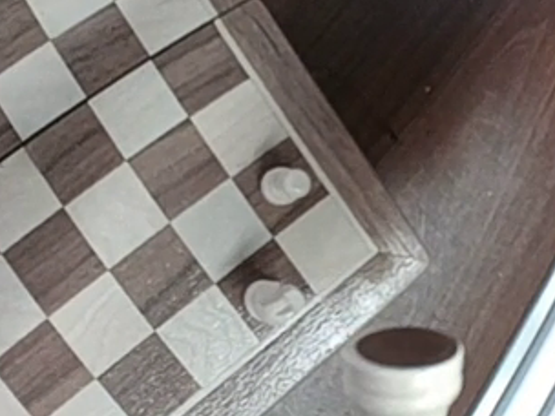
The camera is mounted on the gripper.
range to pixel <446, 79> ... 0.306 m
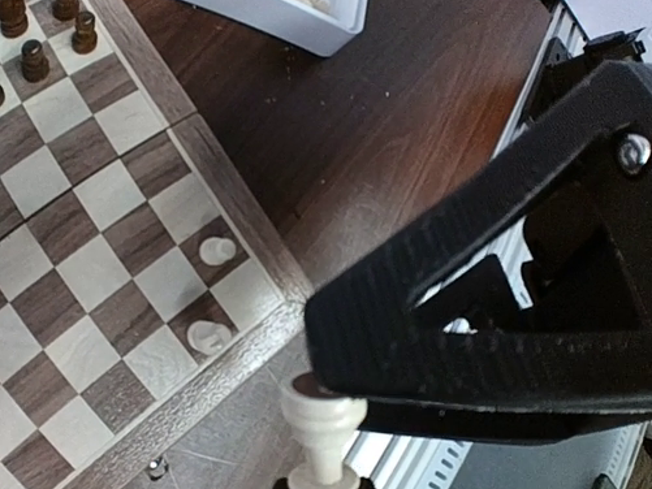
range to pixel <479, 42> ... 0.426 m
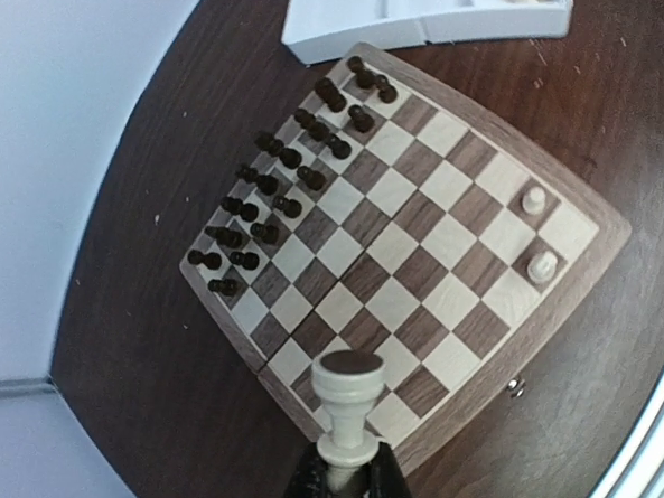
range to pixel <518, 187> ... 0.244 m
